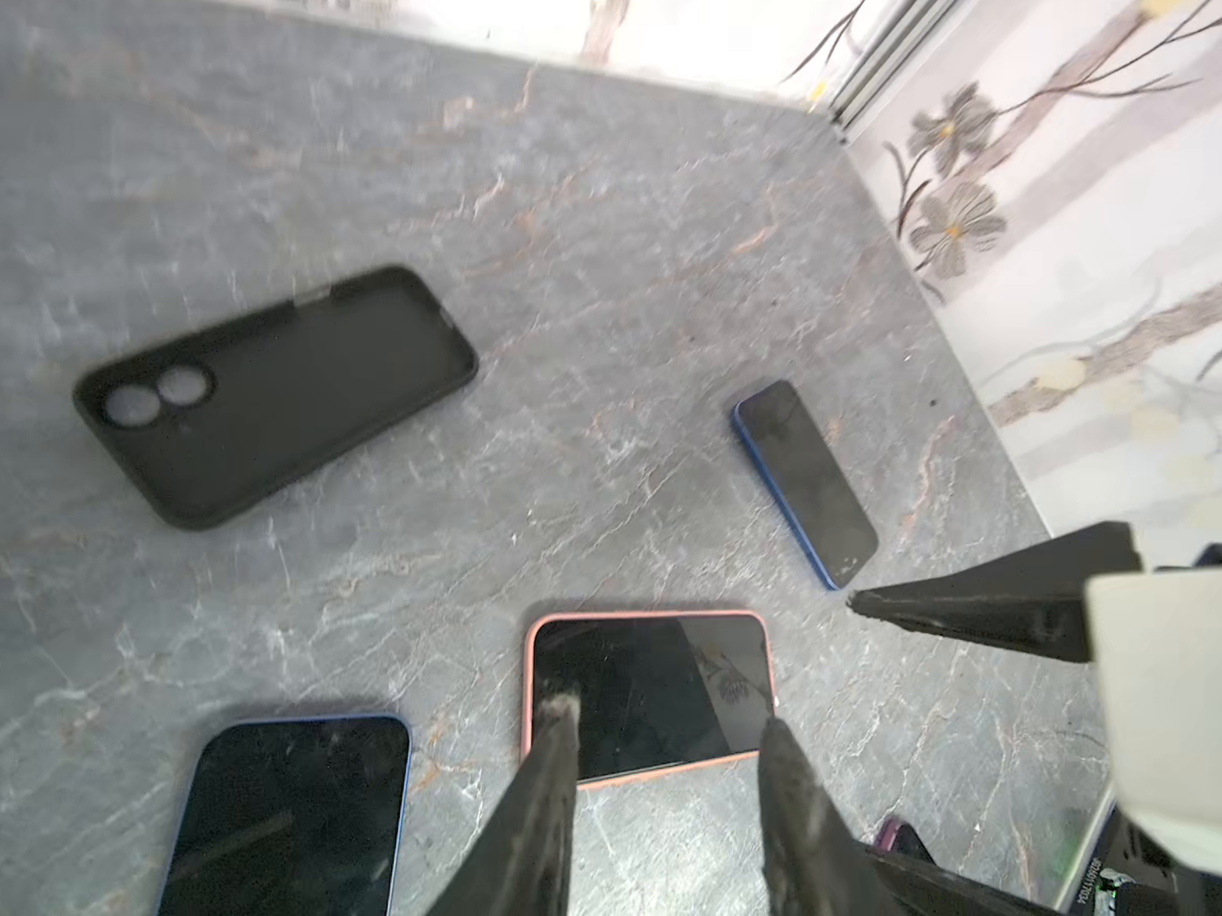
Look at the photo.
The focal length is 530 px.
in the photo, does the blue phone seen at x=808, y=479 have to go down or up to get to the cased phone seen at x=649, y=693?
Down.
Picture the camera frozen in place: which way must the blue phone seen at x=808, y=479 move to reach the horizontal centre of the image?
Left.
